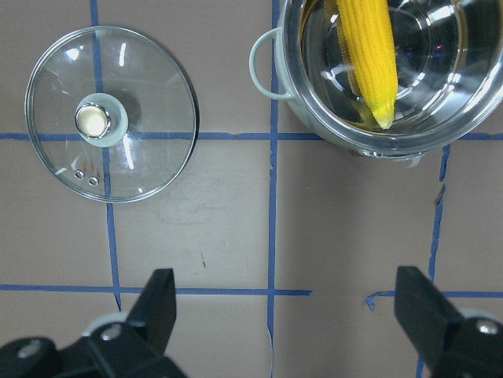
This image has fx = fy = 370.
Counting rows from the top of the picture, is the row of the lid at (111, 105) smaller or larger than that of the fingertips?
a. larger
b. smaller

b

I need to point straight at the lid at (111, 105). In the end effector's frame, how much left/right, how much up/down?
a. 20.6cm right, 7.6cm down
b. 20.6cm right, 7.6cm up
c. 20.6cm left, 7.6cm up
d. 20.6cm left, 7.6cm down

c

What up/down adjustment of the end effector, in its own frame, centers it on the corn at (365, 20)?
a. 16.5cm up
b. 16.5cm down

a

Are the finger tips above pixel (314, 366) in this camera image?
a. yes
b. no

a

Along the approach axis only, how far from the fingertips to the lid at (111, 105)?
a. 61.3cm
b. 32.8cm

b

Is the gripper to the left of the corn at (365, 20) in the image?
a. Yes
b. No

a

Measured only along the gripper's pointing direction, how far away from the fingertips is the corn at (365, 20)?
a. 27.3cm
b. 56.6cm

a

